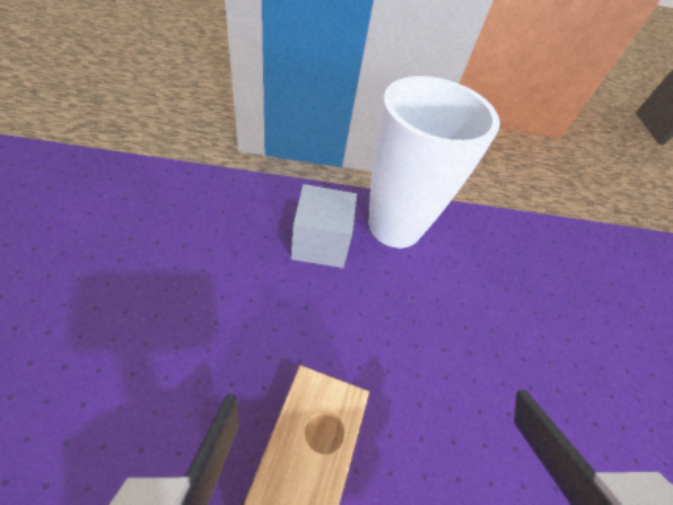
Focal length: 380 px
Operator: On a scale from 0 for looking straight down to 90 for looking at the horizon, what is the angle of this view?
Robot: about 38°
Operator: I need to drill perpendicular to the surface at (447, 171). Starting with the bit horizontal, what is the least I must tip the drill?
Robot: about 4°
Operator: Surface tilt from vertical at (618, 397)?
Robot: about 90°
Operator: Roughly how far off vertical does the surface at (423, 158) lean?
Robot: about 3°
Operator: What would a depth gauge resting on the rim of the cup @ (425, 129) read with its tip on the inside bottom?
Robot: about 9.1 cm
